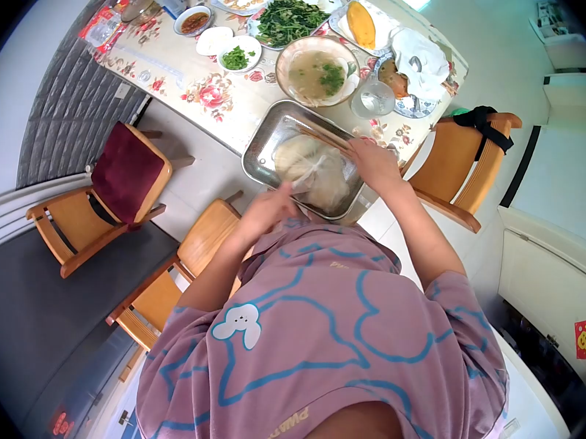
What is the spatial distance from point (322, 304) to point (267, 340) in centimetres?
7.3

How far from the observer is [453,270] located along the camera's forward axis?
0.944ft

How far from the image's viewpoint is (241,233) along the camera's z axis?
1.153 ft

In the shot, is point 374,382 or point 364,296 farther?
point 364,296

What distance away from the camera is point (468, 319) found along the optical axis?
199 mm

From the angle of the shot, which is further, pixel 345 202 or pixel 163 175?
pixel 163 175

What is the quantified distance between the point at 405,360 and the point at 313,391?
0.291 feet

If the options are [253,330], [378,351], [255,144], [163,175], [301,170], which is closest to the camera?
[378,351]

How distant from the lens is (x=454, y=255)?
299 millimetres

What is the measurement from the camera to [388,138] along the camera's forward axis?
20.92 inches

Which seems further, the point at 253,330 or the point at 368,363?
the point at 253,330

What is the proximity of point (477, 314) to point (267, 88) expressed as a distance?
0.635 metres

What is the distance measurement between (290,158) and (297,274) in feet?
0.898

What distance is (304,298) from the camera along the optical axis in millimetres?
240

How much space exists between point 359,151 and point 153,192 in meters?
0.892

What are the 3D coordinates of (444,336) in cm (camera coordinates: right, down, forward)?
(15.9, 12.2, 17.2)

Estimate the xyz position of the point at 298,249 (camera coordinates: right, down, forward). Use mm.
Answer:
(9, 45, 339)

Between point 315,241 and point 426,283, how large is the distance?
8.65 inches

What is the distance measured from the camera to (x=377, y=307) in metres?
0.222

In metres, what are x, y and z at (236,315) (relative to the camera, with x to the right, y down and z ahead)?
(-0.066, 0.112, 0.240)

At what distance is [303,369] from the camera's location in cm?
15.5

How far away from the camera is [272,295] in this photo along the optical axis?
249 millimetres

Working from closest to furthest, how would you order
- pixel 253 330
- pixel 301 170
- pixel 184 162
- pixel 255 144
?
pixel 253 330 < pixel 301 170 < pixel 255 144 < pixel 184 162
